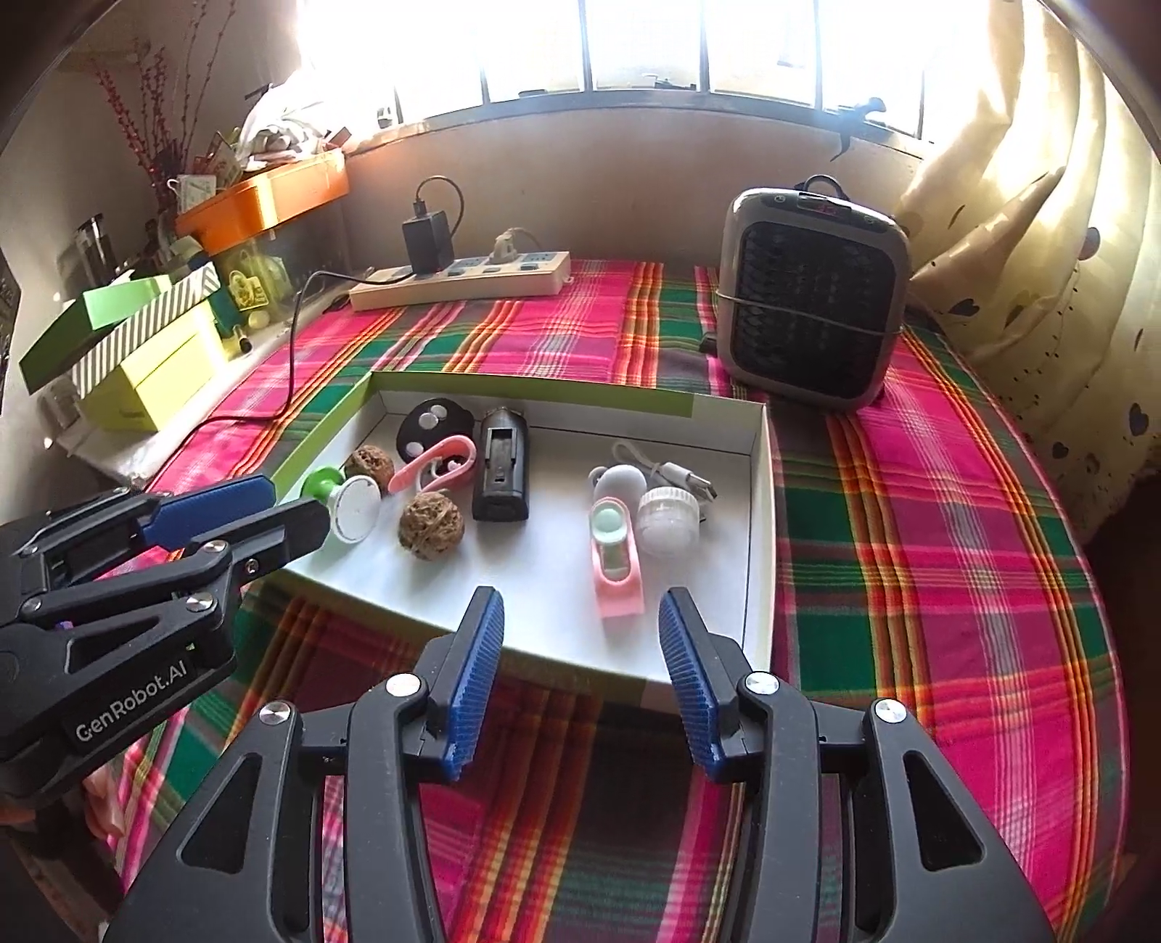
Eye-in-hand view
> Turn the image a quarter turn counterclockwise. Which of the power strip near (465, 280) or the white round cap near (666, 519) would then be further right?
The white round cap.
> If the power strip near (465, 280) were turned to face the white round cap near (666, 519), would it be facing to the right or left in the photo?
Right.
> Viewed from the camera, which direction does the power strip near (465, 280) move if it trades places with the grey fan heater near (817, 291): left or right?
Right.
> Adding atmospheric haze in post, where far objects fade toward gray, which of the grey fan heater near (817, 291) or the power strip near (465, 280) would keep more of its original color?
The grey fan heater.
